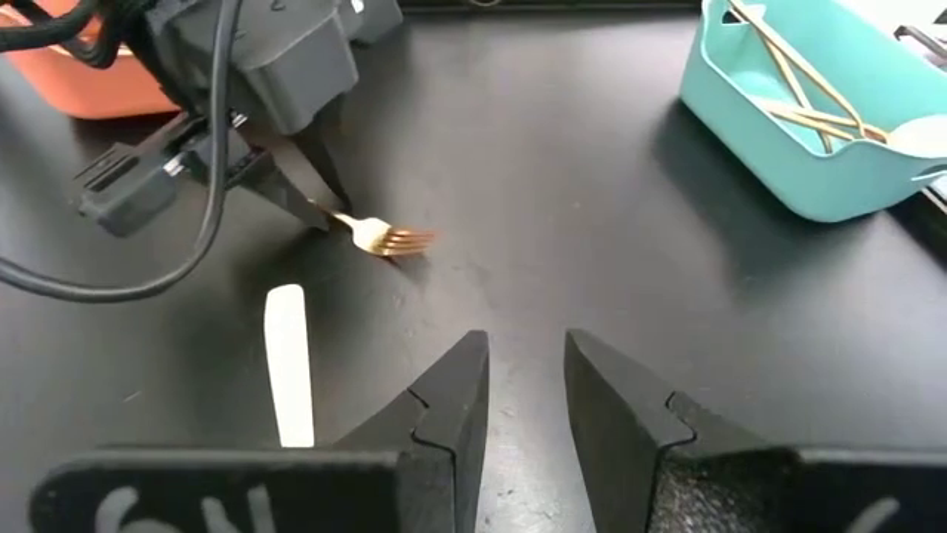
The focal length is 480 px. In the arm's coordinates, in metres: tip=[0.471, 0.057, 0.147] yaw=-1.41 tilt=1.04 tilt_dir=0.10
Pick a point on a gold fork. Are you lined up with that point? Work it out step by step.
Gold fork: at (386, 242)
Spot straight below the gripper: (473, 501)
Offset right in the picture ≈ -0.056 m
Offset up in the picture ≈ 0.142 m
Picture right, in the arm's axes = (cos(yaw), sin(yaw)) = (cos(-1.41), sin(-1.41)) = (0.160, -0.987)
Picture up, in the arm's axes = (-sin(yaw), cos(yaw)) = (0.987, 0.160)
Move = offset right × picture right + offset up × picture up = -0.056 × (0.160, -0.987) + 0.142 × (0.987, 0.160) = (0.131, 0.078) m
Target = tip + move = (0.471, 0.057) + (0.131, 0.078) = (0.602, 0.135) m
Distance to move = √(0.131² + 0.078²) = 0.152 m
Lined up (within 0.02 m)? 0.152 ≥ 0.02, so no
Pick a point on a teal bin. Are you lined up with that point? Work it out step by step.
Teal bin: at (844, 184)
Spot straight below the gripper: (473, 501)
Offset right in the picture ≈ 0.251 m
Offset up in the picture ≈ 0.196 m
Picture right, in the arm's axes = (cos(yaw), sin(yaw)) = (cos(-1.41), sin(-1.41)) = (0.160, -0.987)
Picture up, in the arm's axes = (-sin(yaw), cos(yaw)) = (0.987, 0.160)
Move = offset right × picture right + offset up × picture up = 0.251 × (0.160, -0.987) + 0.196 × (0.987, 0.160) = (0.234, -0.216) m
Target = tip + move = (0.471, 0.057) + (0.234, -0.216) = (0.705, -0.159) m
Distance to move = √(0.234² + (-0.216)²) = 0.318 m
Lined up (within 0.02 m)? 0.318 ≥ 0.02, so no
